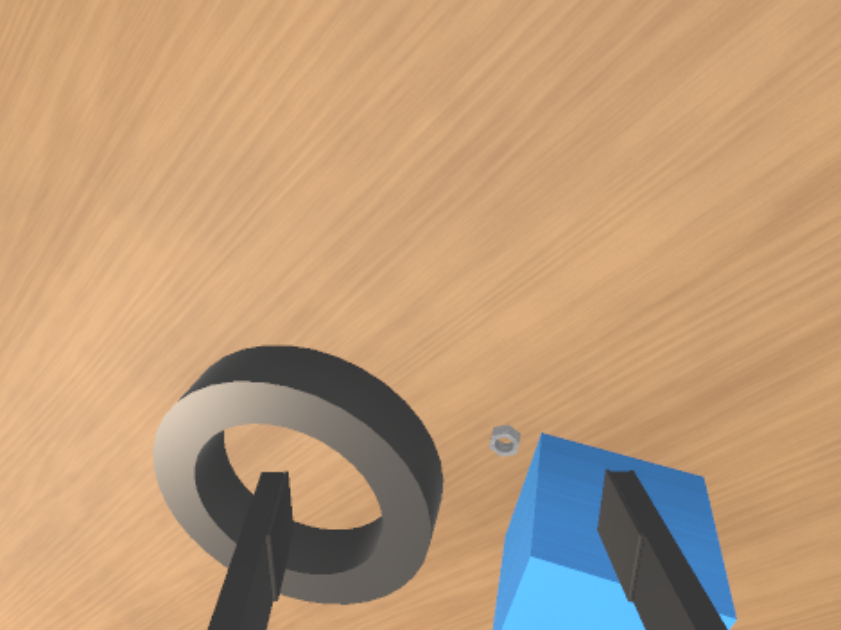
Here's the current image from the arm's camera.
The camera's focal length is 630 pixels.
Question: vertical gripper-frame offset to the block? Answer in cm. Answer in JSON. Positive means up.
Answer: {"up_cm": -3.3}

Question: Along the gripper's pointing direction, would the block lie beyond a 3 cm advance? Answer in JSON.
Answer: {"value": false}

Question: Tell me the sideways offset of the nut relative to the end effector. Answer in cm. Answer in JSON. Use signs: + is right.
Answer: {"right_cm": 2.7}

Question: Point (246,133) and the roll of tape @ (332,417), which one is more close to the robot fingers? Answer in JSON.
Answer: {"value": "roll of tape"}

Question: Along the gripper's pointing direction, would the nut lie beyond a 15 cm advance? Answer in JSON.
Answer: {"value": false}

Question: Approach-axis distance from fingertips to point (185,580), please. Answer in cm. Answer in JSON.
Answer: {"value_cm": 12.5}

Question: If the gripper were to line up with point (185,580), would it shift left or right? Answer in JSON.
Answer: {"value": "left"}

